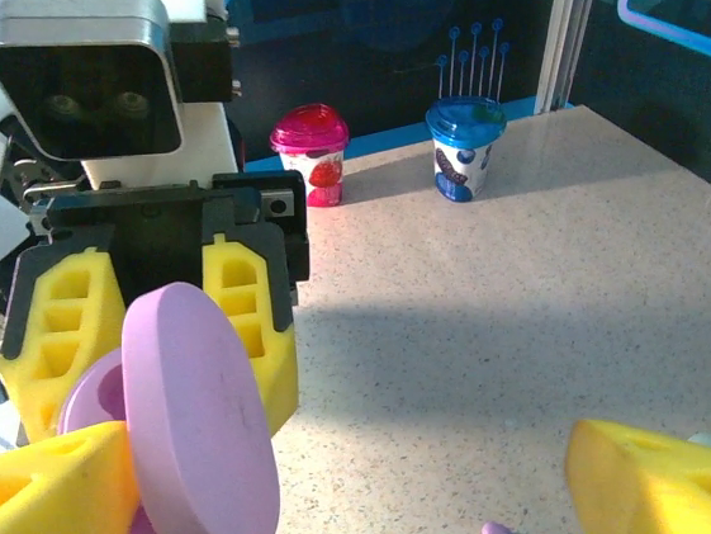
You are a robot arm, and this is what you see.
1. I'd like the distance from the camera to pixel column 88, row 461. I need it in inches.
3.0 inches
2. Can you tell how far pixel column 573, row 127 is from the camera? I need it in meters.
0.772 meters
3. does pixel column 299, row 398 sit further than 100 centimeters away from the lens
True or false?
False
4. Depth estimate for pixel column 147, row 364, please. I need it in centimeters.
9.1 centimeters
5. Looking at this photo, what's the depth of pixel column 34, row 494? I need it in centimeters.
6.5 centimeters
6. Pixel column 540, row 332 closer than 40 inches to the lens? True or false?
True
